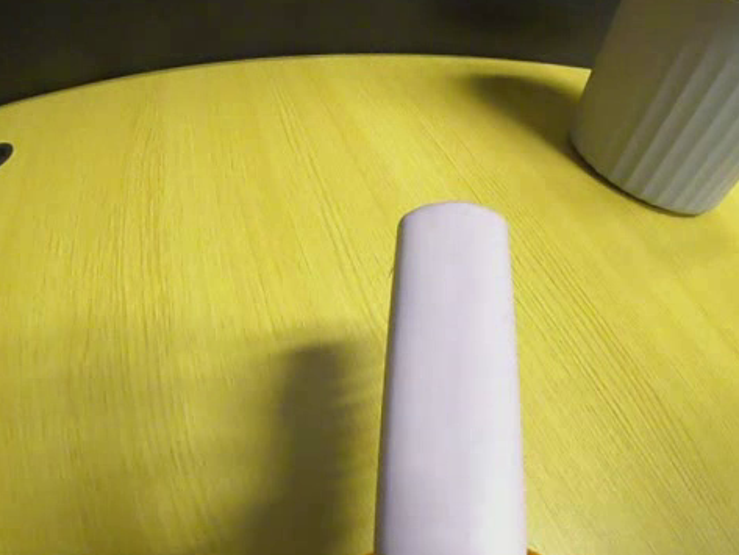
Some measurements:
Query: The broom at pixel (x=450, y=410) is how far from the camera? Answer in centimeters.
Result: approximately 11.2 cm
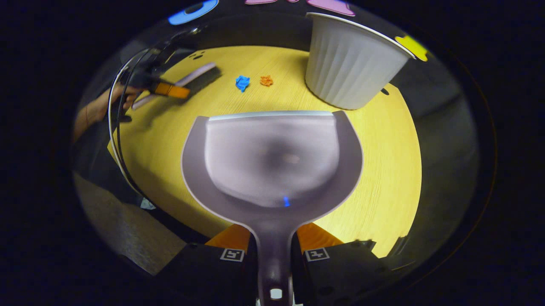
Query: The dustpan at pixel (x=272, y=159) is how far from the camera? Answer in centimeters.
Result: approximately 16.6 cm
